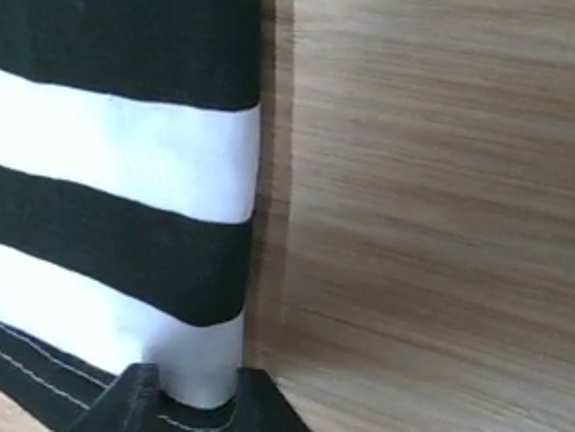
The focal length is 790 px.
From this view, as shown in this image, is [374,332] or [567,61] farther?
[374,332]

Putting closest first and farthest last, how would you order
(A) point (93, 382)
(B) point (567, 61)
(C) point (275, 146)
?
(B) point (567, 61), (C) point (275, 146), (A) point (93, 382)

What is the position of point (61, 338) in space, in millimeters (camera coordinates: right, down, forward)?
(-46, 25, 157)

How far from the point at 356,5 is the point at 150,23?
0.030 meters

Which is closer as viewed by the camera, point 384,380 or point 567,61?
point 567,61

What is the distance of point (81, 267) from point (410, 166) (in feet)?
0.213

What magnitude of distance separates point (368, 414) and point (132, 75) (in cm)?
7.3

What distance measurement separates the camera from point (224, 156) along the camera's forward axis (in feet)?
0.410

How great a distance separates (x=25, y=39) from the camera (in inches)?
5.21

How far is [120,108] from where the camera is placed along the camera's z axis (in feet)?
0.423

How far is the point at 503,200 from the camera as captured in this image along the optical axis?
116mm

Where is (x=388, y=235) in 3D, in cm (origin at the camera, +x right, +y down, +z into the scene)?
(1.6, 0.3, 12.7)

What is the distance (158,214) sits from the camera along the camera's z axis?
0.134m

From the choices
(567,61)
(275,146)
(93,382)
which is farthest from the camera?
(93,382)

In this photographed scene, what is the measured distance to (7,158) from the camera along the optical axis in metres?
0.146

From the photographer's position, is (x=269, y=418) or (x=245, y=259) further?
(x=245, y=259)

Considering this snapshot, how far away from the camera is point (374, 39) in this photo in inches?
4.55

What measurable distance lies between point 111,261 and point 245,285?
25 millimetres

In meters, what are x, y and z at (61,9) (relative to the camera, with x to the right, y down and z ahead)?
(-0.036, -0.033, 0.126)

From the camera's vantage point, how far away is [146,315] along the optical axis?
0.469 ft

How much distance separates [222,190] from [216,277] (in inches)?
0.63

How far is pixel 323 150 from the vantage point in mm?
126

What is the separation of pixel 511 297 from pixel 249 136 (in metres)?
0.047
